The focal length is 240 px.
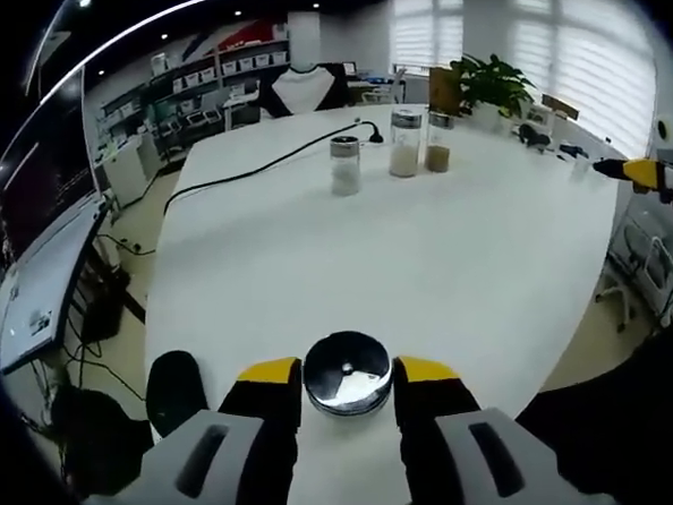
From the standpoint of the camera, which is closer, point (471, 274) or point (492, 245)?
point (471, 274)

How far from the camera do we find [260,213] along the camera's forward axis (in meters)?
0.362

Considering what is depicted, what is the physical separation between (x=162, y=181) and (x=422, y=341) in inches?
143.30

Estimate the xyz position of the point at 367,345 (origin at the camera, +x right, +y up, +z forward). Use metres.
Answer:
(0.016, -0.048, 0.115)

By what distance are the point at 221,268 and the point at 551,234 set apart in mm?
522

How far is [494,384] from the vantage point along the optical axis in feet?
0.501

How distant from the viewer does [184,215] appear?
1.264 ft

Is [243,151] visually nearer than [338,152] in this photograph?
No

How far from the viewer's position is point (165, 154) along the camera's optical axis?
114.73 inches

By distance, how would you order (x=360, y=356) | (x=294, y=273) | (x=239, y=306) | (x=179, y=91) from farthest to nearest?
1. (x=179, y=91)
2. (x=294, y=273)
3. (x=239, y=306)
4. (x=360, y=356)

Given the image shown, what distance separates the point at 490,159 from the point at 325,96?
2.883 feet

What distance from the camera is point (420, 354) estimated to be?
0.614 ft

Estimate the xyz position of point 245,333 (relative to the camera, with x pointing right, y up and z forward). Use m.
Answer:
(-0.091, -0.079, 0.213)

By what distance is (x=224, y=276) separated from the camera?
26.9cm

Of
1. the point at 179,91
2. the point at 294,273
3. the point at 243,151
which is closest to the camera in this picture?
the point at 294,273

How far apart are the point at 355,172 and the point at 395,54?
4367 millimetres

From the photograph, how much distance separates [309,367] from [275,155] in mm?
558

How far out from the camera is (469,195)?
37.6 cm

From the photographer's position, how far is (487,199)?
0.365 meters

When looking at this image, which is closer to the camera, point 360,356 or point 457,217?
point 360,356

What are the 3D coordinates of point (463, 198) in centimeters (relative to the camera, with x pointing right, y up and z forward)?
(22.1, 9.5, 36.6)

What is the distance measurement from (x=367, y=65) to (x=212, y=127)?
10.705 ft

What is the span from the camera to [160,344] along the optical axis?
7.80 inches
